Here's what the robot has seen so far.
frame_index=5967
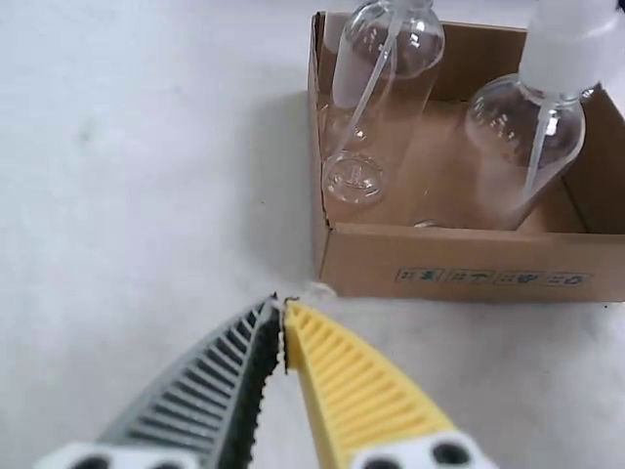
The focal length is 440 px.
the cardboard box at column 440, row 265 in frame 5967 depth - 24.2 centimeters
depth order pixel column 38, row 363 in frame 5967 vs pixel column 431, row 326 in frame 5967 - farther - Pixel column 431, row 326 in frame 5967
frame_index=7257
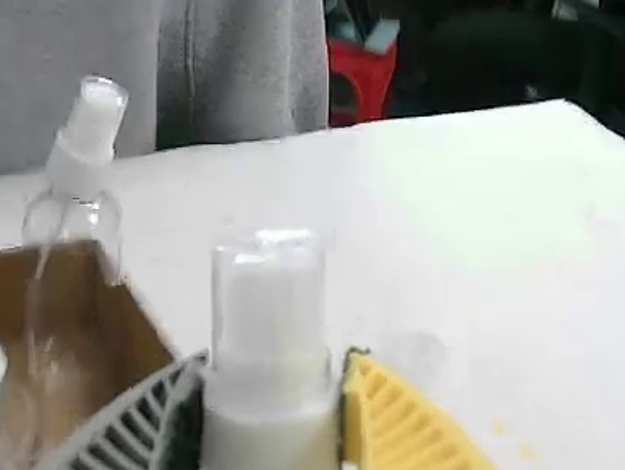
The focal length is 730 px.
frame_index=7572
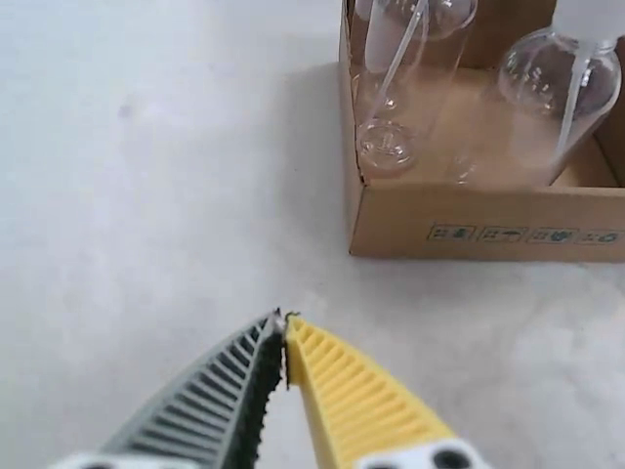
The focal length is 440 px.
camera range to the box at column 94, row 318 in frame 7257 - 40.8 centimeters
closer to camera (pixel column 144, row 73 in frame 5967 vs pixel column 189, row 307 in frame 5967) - Pixel column 189, row 307 in frame 5967
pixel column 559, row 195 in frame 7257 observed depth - 70.1 centimeters
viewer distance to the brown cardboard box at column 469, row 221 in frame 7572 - 21.3 centimeters
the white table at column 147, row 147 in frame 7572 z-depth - 28.2 centimeters
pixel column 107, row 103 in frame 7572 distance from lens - 30.3 centimeters
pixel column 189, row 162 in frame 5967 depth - 31.5 centimeters
